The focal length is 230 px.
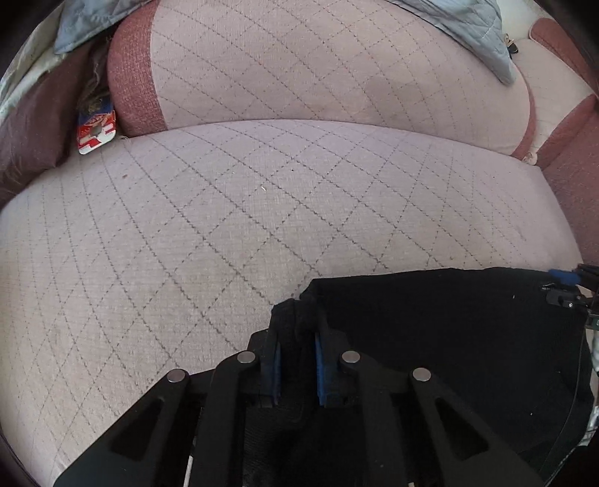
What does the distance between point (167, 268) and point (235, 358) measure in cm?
9.5

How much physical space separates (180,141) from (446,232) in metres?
0.278

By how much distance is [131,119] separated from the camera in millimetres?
204

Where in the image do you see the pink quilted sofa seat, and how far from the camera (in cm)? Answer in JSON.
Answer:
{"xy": [225, 232], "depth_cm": 15.5}

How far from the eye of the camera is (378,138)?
0.232 metres

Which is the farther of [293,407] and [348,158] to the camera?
[348,158]

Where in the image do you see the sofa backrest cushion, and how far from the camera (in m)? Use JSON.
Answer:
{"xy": [318, 67], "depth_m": 0.198}

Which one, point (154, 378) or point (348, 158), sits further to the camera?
point (348, 158)

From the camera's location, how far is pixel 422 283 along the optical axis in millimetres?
135

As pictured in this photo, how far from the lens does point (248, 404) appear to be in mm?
66

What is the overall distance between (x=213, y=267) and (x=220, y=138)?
146 millimetres

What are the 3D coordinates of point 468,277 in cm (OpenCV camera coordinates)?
(12.9, 2.0, 13.9)

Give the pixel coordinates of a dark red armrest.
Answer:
(577, 180)

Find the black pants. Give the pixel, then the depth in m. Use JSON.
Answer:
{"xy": [441, 322], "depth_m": 0.124}

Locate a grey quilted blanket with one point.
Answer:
(476, 30)

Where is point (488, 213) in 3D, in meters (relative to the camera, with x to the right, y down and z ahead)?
(0.218, -0.044, 0.195)

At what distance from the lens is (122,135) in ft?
0.697

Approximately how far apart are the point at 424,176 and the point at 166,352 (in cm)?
26.9

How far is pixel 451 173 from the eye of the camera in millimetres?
217

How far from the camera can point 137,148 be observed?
0.197 meters

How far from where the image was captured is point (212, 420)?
0.156 ft

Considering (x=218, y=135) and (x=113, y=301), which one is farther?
(x=218, y=135)
